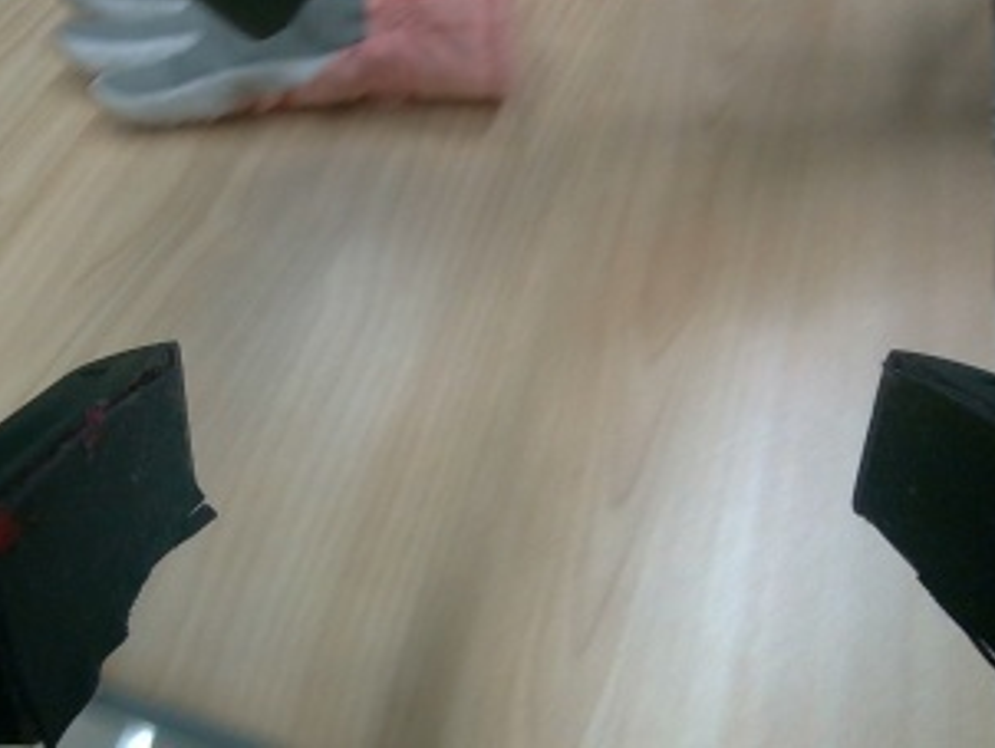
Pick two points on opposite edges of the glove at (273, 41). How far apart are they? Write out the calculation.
Physical size: about 20.1 cm
Edges: (60, 41), (509, 41)
Size in the image = 509 - 60 = 449 px
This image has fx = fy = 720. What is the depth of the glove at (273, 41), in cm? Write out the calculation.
Depth = focal length * physical size / size in the image = 720 * 20.1 / 449 = 32.2 cm
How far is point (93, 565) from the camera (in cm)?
7.2
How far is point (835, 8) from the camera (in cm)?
36.7
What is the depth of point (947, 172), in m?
0.32
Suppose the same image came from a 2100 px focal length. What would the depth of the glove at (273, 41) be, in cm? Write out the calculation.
Depth = focal length * physical size / size in the image = 2100 * 20.1 / 449 = 94.0 cm
